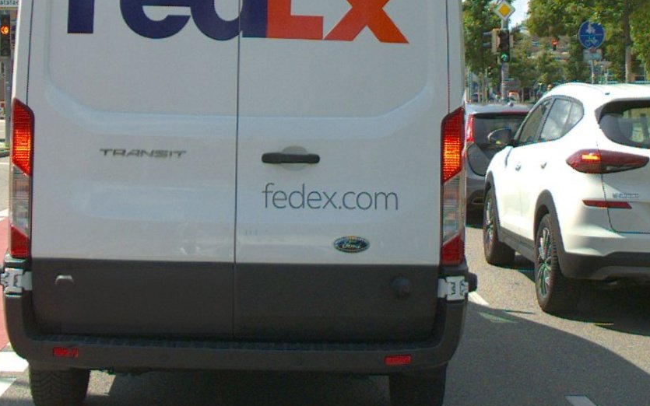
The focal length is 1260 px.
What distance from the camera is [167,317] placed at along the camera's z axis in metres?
5.13

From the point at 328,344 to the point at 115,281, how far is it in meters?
0.90

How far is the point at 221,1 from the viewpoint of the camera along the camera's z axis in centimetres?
510

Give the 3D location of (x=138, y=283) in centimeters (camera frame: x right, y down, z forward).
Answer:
(-77, 32, 521)

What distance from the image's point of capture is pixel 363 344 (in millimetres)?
5149

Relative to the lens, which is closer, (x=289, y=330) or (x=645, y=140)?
(x=289, y=330)

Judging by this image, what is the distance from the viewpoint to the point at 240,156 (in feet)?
16.9

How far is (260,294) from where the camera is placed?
5106 mm

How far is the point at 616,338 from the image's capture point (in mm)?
8404

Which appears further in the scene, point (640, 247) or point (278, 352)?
point (640, 247)

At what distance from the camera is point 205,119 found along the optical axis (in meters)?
5.13

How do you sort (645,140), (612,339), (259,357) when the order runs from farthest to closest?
(645,140)
(612,339)
(259,357)

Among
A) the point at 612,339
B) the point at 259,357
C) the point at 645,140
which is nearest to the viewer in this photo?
the point at 259,357

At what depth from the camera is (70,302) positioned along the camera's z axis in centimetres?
507

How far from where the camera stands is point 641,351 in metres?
8.36

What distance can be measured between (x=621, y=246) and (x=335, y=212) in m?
4.07

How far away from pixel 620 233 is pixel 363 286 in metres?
4.00

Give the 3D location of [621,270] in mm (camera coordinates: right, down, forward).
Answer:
(2009, 429, 8665)

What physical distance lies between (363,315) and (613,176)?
13.3ft

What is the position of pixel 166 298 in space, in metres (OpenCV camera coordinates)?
(-0.64, 0.37, 5.10)

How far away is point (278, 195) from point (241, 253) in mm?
272

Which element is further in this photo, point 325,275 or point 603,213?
point 603,213

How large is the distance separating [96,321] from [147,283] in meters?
0.25
